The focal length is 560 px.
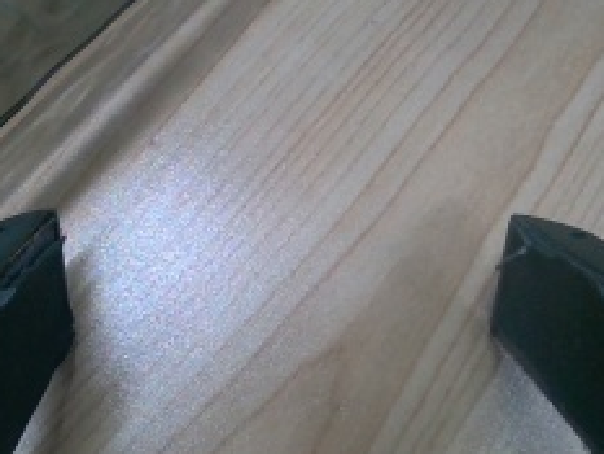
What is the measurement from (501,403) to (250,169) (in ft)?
0.22

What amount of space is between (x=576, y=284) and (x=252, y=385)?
0.181 ft

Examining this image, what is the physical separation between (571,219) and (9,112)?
118mm

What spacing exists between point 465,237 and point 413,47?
4.5cm

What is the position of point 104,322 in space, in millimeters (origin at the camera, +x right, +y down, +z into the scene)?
(-37, 18, 101)

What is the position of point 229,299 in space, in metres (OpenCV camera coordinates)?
(-0.014, 0.014, 0.106)

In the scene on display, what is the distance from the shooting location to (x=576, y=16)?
0.460ft

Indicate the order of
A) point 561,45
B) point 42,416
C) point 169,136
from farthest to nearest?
point 561,45 → point 169,136 → point 42,416

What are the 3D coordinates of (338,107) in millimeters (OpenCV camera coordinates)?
(7, -25, 123)

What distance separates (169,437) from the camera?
0.316 ft

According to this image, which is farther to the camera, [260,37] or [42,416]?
[260,37]

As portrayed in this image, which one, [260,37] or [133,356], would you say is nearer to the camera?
[133,356]

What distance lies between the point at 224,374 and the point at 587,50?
110 mm

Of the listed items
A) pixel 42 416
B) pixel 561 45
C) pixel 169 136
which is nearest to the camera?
pixel 42 416

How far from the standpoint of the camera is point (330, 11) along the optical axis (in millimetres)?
131

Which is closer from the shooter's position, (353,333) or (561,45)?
(353,333)

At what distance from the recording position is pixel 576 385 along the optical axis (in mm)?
79

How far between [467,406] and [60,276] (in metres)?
0.08

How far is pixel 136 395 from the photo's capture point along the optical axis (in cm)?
9.8

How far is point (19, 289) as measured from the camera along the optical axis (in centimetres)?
7.2

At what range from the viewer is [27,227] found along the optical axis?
0.271 ft

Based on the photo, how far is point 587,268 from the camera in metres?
0.08

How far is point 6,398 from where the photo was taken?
0.07 meters
